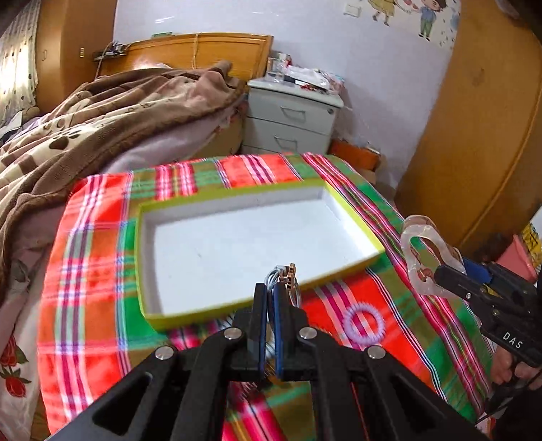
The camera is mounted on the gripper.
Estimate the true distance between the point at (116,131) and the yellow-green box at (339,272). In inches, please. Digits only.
23.1
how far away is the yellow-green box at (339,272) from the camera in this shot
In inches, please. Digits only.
9.0
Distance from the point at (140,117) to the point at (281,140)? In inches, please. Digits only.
24.1
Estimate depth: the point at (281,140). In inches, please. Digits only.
37.1
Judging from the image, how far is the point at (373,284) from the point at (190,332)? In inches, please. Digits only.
8.7
